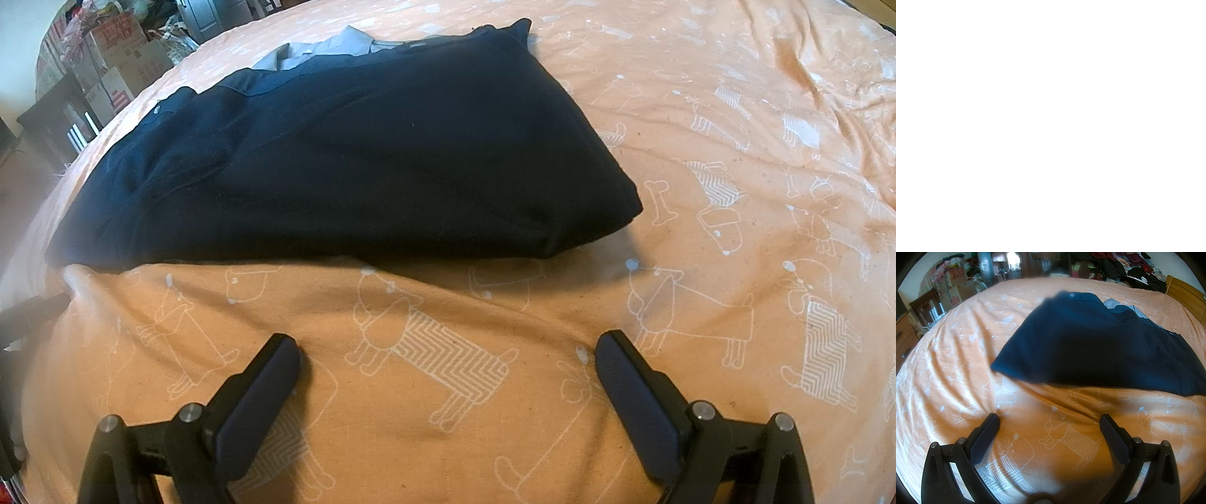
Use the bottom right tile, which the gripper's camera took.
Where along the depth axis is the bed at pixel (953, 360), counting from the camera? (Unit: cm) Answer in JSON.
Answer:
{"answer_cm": 13.9}
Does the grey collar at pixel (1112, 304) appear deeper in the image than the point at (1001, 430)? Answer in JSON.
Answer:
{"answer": true}
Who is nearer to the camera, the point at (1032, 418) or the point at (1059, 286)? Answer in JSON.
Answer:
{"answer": "point at (1032, 418)"}
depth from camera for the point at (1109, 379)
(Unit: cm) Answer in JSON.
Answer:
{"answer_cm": 11.4}
